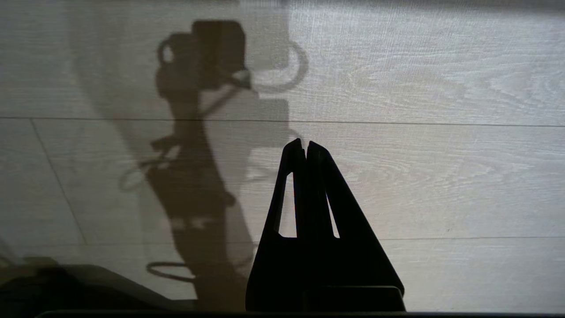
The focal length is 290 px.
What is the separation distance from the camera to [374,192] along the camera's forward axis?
15.09 inches

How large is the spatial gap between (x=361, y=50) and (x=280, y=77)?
0.284 ft

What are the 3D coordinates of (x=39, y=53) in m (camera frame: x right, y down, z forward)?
(-0.232, -0.101, 0.271)

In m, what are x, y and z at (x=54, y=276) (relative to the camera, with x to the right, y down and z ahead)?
(-0.338, 0.174, 0.421)

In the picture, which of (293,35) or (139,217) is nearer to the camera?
(293,35)

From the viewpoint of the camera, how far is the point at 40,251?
1.330 ft

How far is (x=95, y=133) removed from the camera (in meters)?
0.317

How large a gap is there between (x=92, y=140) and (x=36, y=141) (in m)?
0.060

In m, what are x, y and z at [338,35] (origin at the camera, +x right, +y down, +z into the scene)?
(0.055, -0.122, 0.280)

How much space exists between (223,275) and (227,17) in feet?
1.214

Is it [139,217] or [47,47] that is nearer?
[47,47]

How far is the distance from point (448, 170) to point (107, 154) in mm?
423

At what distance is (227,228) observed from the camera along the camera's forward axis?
40.3 centimetres

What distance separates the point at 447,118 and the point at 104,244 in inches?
19.05

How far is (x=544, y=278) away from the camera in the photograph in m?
0.507

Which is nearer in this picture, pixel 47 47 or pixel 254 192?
pixel 47 47

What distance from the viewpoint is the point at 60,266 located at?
42.4 cm

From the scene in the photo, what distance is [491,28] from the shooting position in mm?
284

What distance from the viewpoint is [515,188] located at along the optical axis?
0.394m

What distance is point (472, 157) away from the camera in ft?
1.192

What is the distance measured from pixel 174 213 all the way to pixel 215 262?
109 mm
